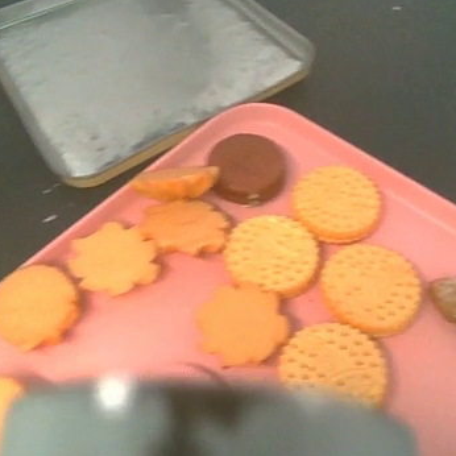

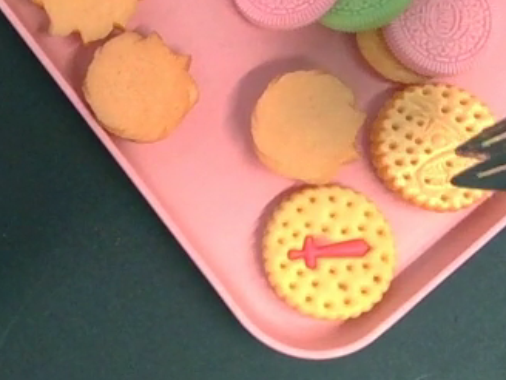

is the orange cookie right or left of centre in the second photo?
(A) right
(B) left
(B)
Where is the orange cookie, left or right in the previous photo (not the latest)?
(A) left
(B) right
(B)
